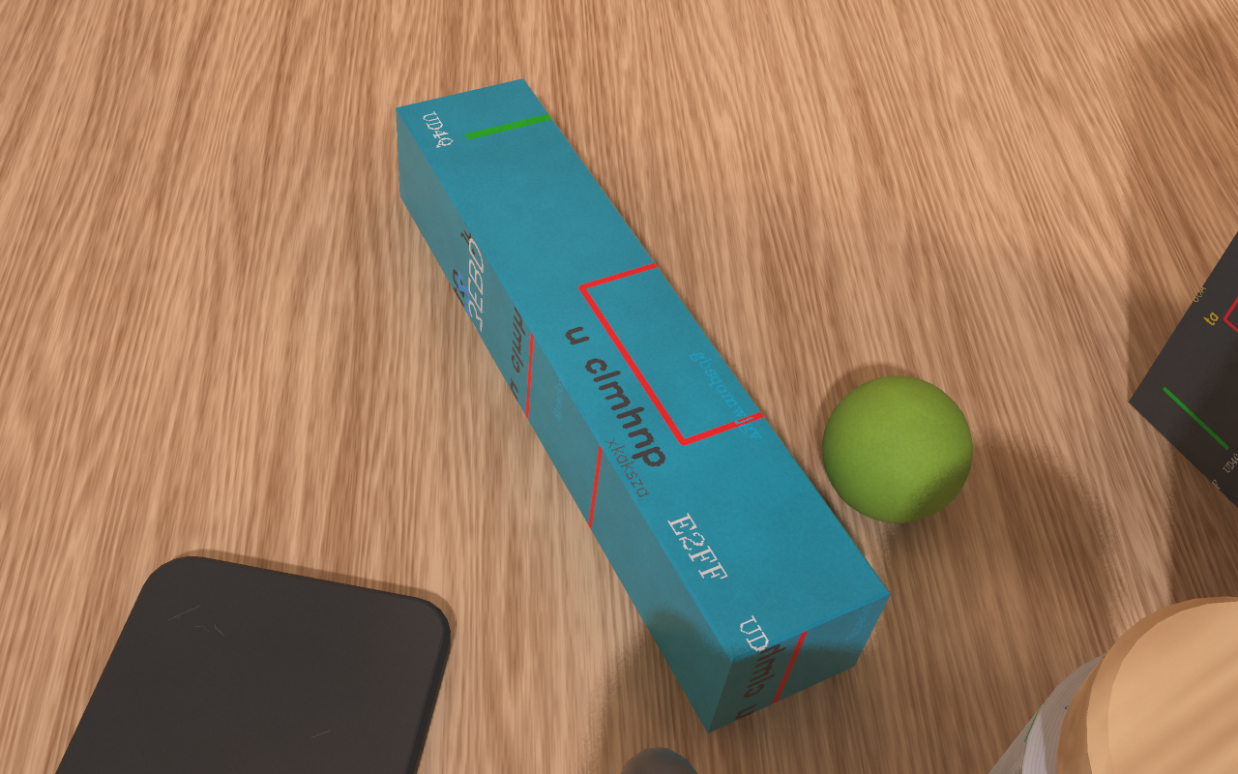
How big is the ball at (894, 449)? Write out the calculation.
True size ≈ 3.9 cm
Edges: (822, 449), (972, 449)
Apparent size = 972 - 822 = 150 px
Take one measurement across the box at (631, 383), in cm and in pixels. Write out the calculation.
True size ≈ 5.5 cm
Edges: (538, 437), (709, 339)
Apparent size = √((709 - 538)² + (437 - 339)²) = 197 px
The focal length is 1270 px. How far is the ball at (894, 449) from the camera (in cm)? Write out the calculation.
Depth = focal length × true size / apparent size = 1270 × 3.9 / 150 = 33.0 cm
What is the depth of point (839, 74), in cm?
48.5
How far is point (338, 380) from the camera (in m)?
0.366
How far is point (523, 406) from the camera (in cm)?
36.2
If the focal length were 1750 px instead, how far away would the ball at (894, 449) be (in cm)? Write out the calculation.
Depth = focal length × true size / apparent size = 1750 × 3.9 / 150 = 45.5 cm
